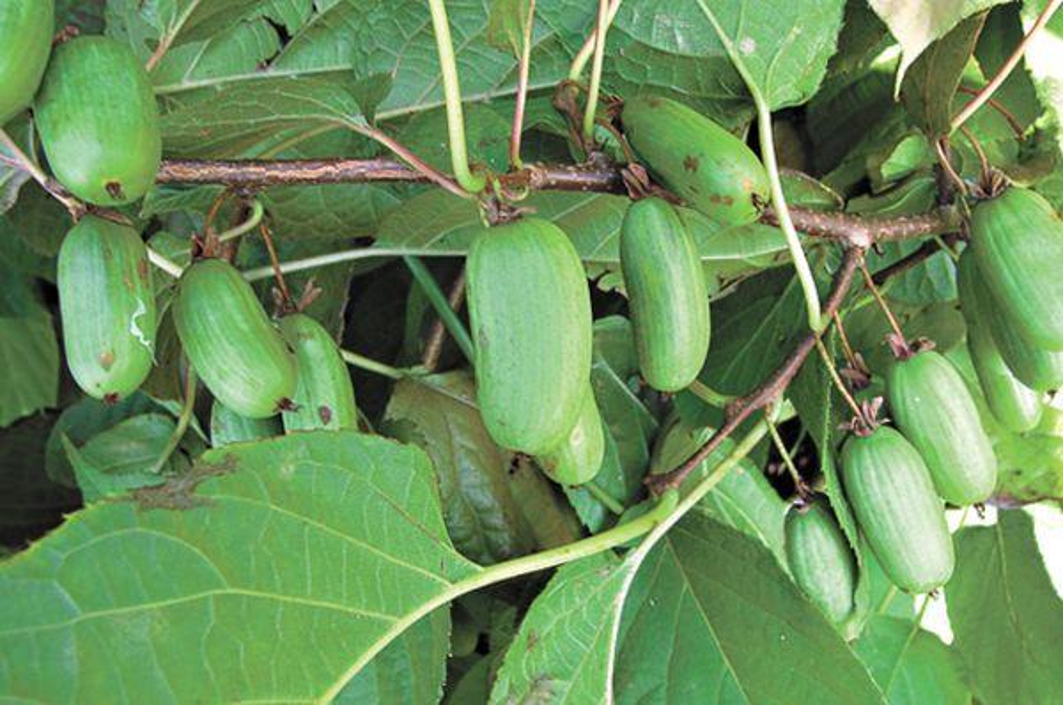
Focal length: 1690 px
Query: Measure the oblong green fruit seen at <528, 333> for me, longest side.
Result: 3.4 centimeters.
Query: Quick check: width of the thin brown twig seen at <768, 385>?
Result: 0.4 centimeters.
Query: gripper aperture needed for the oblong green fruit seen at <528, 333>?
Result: 1.7 centimeters.
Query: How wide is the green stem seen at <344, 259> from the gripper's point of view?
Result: 0.2 centimeters.
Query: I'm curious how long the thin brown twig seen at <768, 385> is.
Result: 5.6 centimeters.
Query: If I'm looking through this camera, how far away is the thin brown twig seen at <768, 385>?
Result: 29.9 centimeters.
